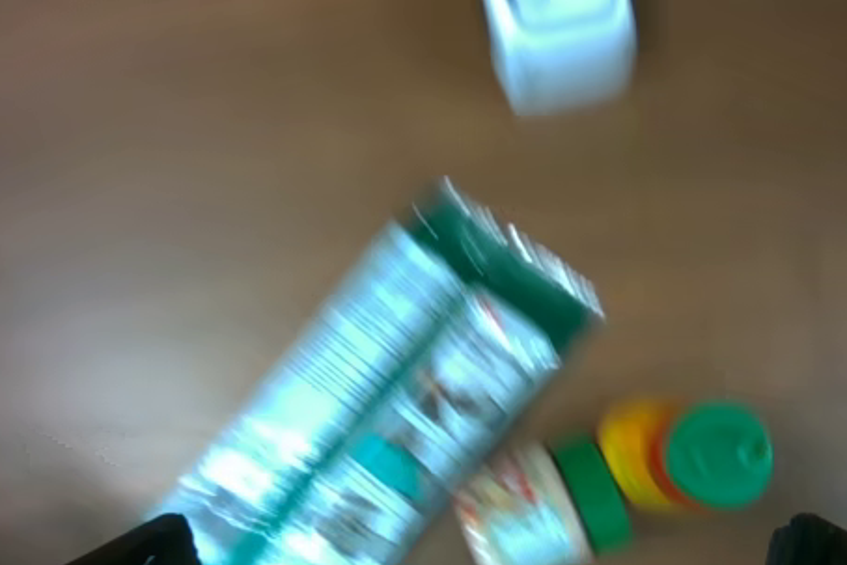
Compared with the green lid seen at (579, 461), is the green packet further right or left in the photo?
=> left
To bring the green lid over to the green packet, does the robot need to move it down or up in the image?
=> up
